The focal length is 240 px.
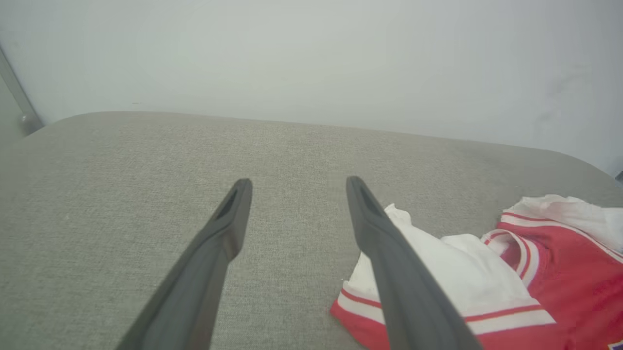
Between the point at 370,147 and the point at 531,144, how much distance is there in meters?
0.68

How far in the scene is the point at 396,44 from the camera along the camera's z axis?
540mm

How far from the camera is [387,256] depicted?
70 millimetres

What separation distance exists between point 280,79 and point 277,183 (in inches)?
14.54

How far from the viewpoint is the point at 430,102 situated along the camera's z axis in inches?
24.64

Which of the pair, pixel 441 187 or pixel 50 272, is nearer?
pixel 50 272

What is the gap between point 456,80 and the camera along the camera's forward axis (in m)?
0.59

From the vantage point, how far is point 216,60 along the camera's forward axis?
54.2 centimetres

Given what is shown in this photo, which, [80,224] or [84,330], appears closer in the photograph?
[84,330]

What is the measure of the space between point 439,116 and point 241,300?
2.193ft

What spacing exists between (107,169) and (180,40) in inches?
14.56

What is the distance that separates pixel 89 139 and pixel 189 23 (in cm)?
32.1

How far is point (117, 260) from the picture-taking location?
0.20 metres

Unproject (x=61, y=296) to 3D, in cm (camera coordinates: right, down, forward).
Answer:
(-18.8, 9.7, 16.9)

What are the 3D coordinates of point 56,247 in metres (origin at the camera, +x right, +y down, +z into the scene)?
(-0.221, 0.070, 0.198)

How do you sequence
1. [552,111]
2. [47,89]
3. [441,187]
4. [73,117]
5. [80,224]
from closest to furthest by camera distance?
[80,224] < [441,187] < [73,117] < [47,89] < [552,111]

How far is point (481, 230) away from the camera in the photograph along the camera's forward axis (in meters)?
0.27

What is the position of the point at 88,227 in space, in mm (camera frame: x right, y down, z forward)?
(-208, 56, 216)

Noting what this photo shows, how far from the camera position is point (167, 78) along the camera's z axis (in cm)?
56.0

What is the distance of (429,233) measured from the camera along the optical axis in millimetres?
255

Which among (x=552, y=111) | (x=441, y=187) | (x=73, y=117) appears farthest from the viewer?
(x=552, y=111)

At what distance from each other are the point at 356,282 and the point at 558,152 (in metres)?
0.64

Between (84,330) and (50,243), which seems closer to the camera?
(84,330)
